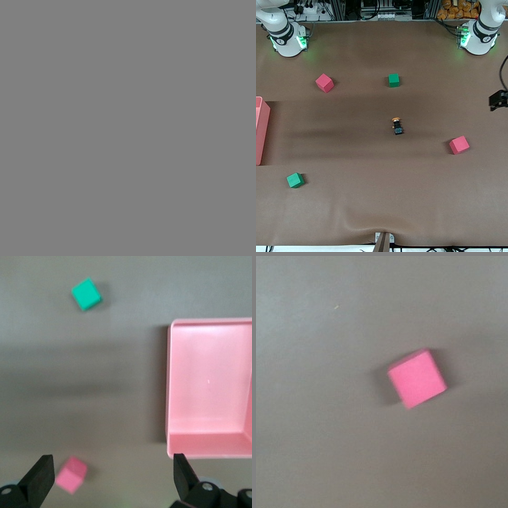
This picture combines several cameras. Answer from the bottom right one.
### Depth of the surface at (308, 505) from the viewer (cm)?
It's about 57.9cm away.

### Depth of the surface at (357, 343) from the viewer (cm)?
It's about 53.0cm away.

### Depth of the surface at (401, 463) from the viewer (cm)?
It's about 55.8cm away.

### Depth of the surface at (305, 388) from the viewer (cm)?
It's about 54.6cm away.

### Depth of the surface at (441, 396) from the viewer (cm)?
It's about 53.6cm away.

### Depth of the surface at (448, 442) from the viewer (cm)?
It's about 54.7cm away.

